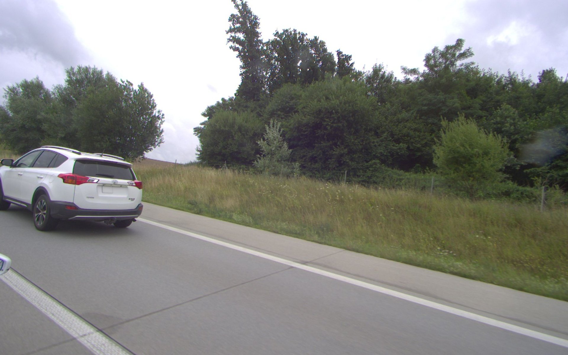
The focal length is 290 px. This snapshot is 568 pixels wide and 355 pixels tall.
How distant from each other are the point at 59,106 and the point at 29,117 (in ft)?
13.0

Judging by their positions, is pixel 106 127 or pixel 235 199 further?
pixel 106 127

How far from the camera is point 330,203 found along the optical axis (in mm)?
14346

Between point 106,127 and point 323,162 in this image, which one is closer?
point 323,162

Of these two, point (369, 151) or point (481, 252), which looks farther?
point (369, 151)

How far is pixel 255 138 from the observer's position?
3583 cm

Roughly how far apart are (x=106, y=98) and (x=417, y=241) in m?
36.6

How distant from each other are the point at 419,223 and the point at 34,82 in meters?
61.7

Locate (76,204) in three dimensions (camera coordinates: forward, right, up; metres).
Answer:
(5.19, -3.71, -0.33)

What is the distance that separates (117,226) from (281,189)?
1238 centimetres

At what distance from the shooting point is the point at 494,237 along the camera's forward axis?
11.2 meters

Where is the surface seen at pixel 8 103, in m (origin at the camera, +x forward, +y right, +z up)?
(45.31, -43.04, 12.21)

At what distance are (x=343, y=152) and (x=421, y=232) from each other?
16325 mm

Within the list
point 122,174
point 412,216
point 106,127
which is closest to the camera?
point 122,174

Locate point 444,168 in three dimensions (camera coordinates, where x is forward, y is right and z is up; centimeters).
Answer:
(1715, 935, 98)

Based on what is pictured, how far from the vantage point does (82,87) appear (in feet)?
135

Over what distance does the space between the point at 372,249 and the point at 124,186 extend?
6.62 m

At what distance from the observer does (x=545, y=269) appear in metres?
9.10

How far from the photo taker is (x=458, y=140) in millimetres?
16994

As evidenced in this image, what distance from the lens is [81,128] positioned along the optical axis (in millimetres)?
33163

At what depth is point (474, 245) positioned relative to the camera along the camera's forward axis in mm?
10737

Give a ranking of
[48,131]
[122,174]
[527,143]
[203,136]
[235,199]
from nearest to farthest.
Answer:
[122,174] < [235,199] < [527,143] < [203,136] < [48,131]

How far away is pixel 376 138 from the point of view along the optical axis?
29502 millimetres
